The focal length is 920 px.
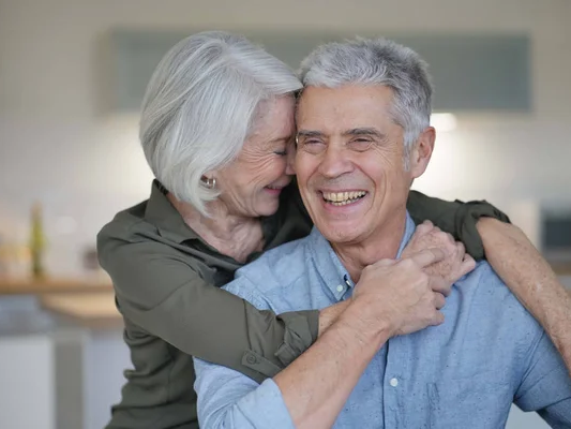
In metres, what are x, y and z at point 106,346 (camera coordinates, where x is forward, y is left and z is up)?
(2.94, 0.57, -0.42)

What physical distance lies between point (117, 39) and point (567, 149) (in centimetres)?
325

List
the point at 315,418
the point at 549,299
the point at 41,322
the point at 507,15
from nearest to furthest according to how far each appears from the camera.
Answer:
1. the point at 315,418
2. the point at 549,299
3. the point at 41,322
4. the point at 507,15

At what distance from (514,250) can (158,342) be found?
731 millimetres

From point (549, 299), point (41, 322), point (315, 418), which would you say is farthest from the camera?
point (41, 322)

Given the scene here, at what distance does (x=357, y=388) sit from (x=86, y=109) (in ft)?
15.2

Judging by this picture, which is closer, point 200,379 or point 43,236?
point 200,379

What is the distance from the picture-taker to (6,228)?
19.7 feet

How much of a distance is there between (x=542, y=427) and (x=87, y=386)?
1.39 meters

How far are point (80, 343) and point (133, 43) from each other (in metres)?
3.08

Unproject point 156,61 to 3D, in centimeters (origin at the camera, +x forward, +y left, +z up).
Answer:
(564, 79, 94)

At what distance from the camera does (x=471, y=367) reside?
5.51 ft

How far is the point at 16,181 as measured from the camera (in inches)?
235

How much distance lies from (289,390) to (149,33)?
14.8ft

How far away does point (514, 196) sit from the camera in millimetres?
6569

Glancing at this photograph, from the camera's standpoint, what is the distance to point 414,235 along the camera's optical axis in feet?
5.84

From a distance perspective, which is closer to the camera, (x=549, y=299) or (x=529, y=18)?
(x=549, y=299)

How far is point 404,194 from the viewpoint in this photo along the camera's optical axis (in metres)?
1.74

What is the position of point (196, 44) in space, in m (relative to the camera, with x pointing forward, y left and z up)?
(1.82, 0.18, 0.34)

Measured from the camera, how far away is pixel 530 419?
262 centimetres

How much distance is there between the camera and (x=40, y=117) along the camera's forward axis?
5956mm

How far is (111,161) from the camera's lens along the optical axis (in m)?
6.08

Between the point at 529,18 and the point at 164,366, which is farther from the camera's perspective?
the point at 529,18
